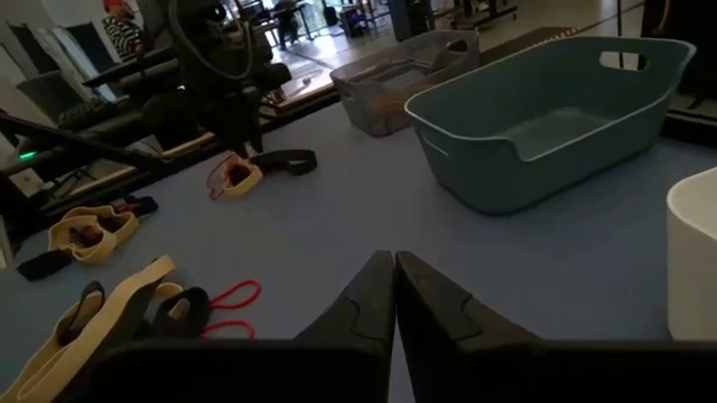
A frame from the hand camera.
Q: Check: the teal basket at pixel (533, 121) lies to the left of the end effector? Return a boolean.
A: False
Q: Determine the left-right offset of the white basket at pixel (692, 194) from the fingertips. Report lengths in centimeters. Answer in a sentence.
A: Laterally, the white basket at pixel (692, 194) lies away from the gripper tips by 13.3 cm to the right.
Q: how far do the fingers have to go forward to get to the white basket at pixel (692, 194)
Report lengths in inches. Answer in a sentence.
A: The white basket at pixel (692, 194) lies ahead of the gripper tips, along the gripper axis, by 2.1 in.
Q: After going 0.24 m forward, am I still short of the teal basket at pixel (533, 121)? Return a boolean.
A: True
